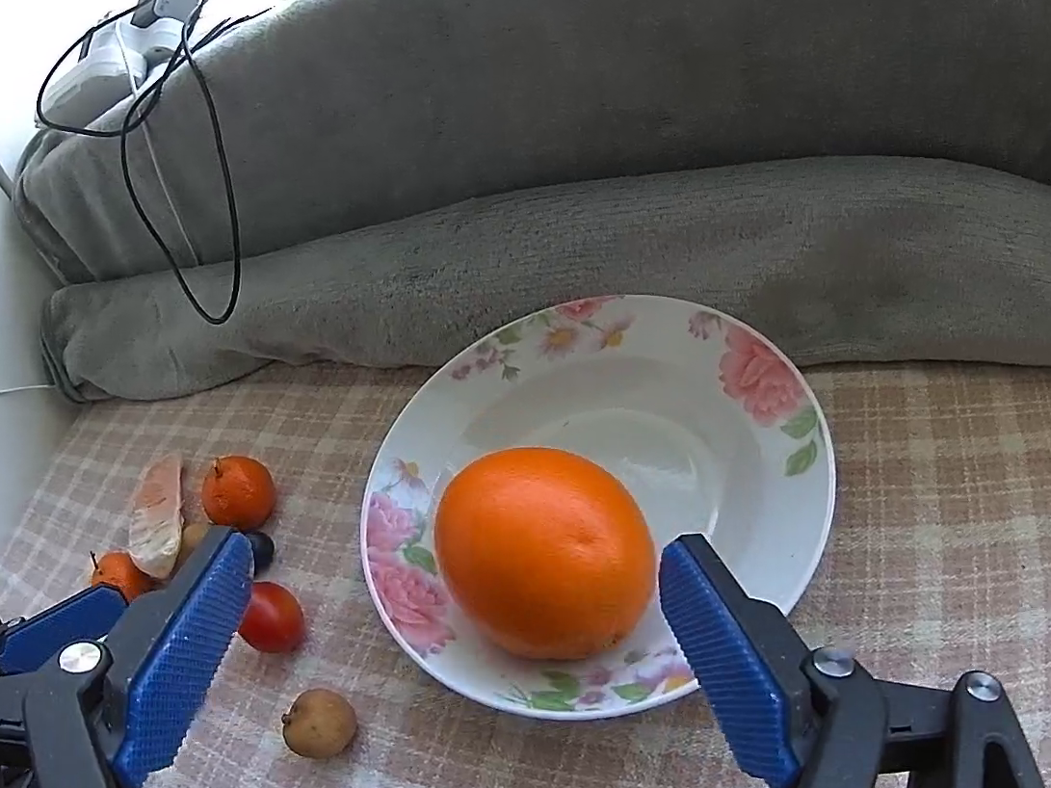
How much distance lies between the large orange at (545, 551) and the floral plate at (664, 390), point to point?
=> 111 millimetres
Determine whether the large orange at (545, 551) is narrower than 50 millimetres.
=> no
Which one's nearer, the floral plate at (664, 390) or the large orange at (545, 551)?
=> the large orange
